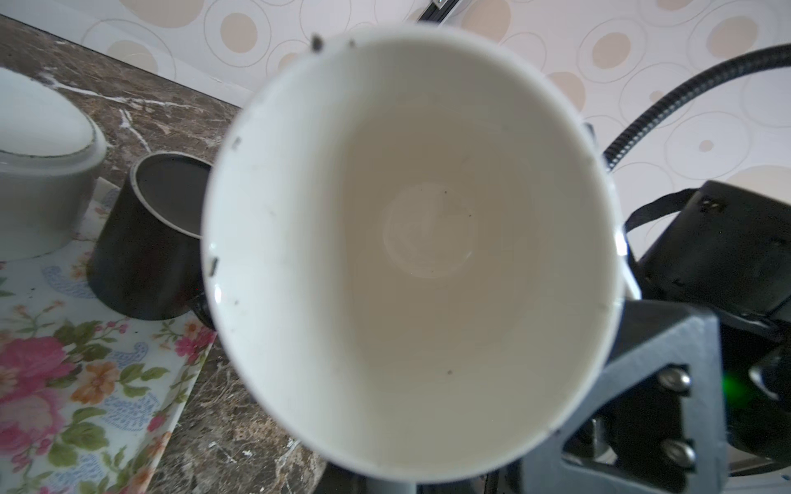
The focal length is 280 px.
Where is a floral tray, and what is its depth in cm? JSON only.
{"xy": [64, 342], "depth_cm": 17.7}
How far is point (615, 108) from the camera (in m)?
0.52
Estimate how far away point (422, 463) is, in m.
0.06
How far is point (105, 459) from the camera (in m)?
0.16
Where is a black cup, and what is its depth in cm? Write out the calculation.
Pixel: (145, 256)
Edge pixels: (142, 319), (152, 153)
Apparent size = sqrt((152 - 142)^2 + (319 - 153)^2) = 166 px
Actual size: about 11.7 cm
Distance from the camera = focal length * actual size / apparent size = 280 * 11.7 / 166 = 19.7 cm
